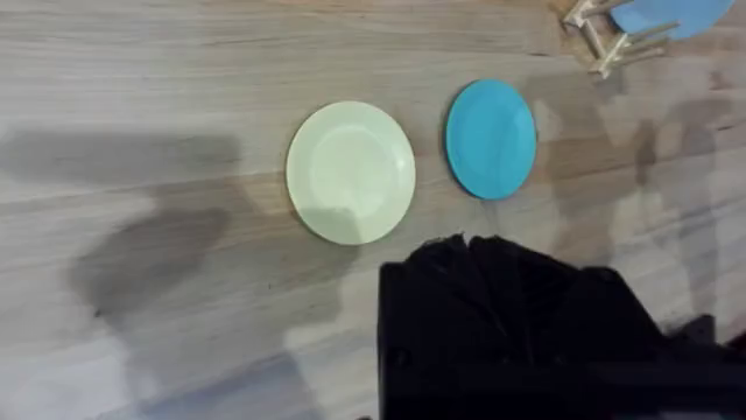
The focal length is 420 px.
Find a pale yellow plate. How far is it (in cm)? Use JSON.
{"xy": [350, 172], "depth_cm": 34.6}
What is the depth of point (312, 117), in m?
0.33
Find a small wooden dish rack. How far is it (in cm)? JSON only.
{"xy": [606, 42], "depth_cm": 49.4}
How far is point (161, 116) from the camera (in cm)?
28.2
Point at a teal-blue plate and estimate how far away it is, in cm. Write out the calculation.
Pixel: (490, 138)
Opposite edges: (490, 79), (490, 200)
Size in the image = 200 - 79 = 121 px
True size ~ 11.5 cm
Depth = focal length * true size / size in the image = 420 * 11.5 / 121 = 39.9 cm
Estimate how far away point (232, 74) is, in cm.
30.2
